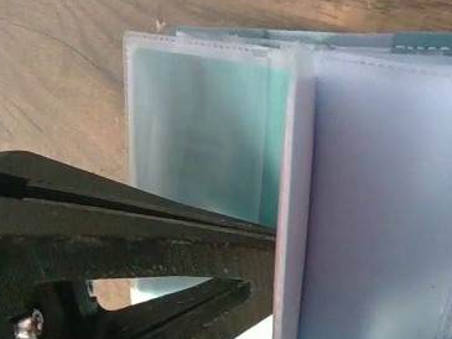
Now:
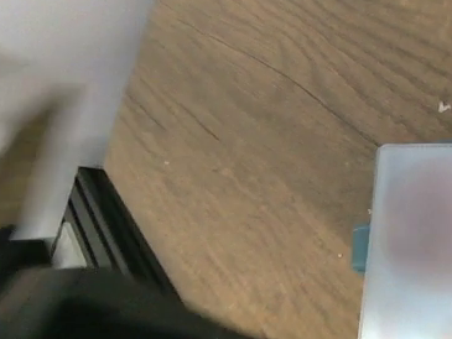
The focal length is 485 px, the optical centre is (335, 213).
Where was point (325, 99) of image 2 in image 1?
[91, 56]
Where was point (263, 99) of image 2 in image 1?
[58, 76]
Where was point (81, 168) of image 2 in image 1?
out of view
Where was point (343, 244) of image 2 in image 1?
hidden
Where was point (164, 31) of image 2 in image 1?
out of view
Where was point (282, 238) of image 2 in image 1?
hidden
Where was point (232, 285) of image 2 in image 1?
hidden
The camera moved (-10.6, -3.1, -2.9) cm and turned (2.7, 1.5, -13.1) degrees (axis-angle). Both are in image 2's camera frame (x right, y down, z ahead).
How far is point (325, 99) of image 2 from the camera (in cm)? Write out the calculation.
Match in image 1: (91, 56)
Lens distortion: small
Without the rotation = (91, 56) rotated by (-2.7, -1.5, 13.1) degrees = (119, 27)
Parallax in x = 119 - 325 = -206 px
Pixels from centre = 119 - 335 = -216 px
Depth = (focal length * move right - pixels from centre * move ahead) / parallax = (485 * (-10.6) - (-216) * (-2.9)) / (-206) = (-5141 - 626.4) / (-206) = -5767.4 / (-206) = 28.0 cm
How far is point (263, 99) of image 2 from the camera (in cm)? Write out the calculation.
Match in image 1: (58, 76)
Lens distortion: small
Without the rotation = (58, 76) rotated by (-2.7, -1.5, 13.1) degrees = (81, 38)
Parallax in x = 81 - 263 = -182 px
Pixels from centre = 81 - 335 = -254 px
Depth = (focal length * move right - pixels from centre * move ahead) / parallax = (485 * (-10.6) - (-254) * (-2.9)) / (-182) = (-5141 - 736.6) / (-182) = -5877.6 / (-182) = 32.3 cm
